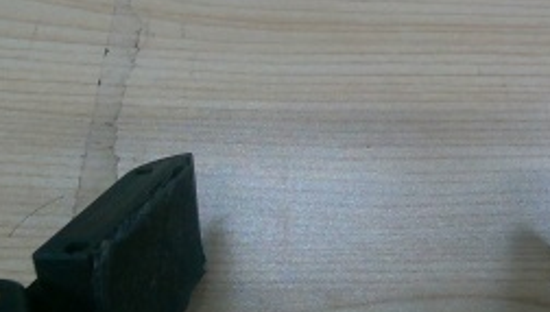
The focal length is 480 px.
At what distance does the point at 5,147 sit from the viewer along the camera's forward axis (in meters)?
0.162

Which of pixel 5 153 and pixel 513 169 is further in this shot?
pixel 5 153

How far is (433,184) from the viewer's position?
140mm

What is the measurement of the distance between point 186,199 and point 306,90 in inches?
2.95

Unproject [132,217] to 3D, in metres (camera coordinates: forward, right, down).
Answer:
(0.079, -0.022, 0.010)

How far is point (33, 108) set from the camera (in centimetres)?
16.8

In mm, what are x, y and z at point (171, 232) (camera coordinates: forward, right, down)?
(91, -19, 14)

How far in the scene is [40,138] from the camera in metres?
0.162

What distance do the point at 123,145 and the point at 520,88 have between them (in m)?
0.132

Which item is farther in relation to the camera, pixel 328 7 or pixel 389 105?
pixel 328 7

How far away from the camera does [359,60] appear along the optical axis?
0.163 meters

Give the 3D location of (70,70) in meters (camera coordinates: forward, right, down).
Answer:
(0.174, -0.069, -0.029)

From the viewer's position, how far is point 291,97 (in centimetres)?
16.0

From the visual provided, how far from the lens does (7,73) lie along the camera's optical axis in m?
0.176

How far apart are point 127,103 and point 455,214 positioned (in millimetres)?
111

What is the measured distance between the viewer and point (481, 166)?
14.1 centimetres

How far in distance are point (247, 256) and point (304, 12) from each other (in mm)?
92

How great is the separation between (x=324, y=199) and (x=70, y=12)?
0.389ft

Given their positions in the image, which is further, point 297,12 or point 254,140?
point 297,12

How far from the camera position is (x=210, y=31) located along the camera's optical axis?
17.5cm

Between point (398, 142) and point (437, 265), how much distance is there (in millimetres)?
40
